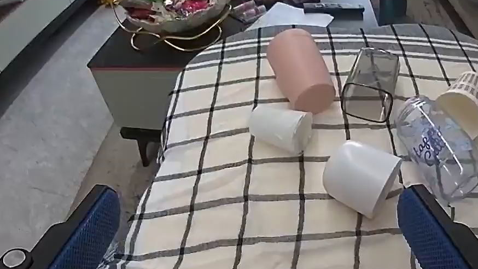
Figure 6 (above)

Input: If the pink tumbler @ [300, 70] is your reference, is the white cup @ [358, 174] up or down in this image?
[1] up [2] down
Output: 2
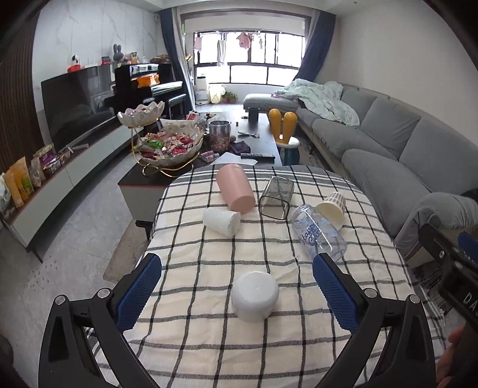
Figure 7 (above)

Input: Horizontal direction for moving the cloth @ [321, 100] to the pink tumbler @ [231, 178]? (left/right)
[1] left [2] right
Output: 1
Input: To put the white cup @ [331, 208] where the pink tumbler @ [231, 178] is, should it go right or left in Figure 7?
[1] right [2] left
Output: 2
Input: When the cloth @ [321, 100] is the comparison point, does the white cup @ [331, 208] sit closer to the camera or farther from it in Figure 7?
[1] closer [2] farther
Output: 1
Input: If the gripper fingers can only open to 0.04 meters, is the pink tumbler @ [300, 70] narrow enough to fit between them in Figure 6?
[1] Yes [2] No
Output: 2
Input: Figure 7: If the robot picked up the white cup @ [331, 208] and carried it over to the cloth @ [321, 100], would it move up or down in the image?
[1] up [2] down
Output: 1
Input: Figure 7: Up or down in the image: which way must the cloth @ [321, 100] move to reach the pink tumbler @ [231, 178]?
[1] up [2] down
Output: 2
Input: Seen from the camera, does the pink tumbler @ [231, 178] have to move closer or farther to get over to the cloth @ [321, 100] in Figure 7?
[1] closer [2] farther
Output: 2
